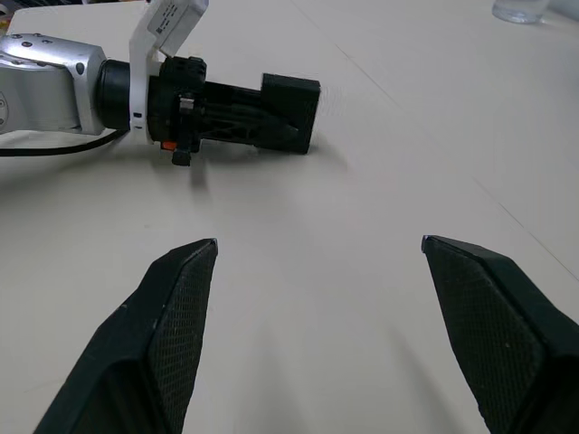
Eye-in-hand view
1. From the camera's point of view, which is nearer: the point at x=384, y=72 or the point at x=211, y=253?
the point at x=211, y=253
2. farther from camera: the point at x=305, y=333 or the point at x=130, y=322?
I think the point at x=305, y=333.
3. Is the point at x=61, y=241 more distant from the camera than 10cm? Return a boolean.
true
4. What is the distance between the camera and the point at x=234, y=192? A rough figure will do.
The point at x=234, y=192 sits about 26cm away.
5. distance from camera to the point at x=284, y=83? A rough figure will do.
26cm.
6. How long would a straight line from the point at x=211, y=253 to the point at x=61, y=241 be? A rough figure will do.
About 18cm.
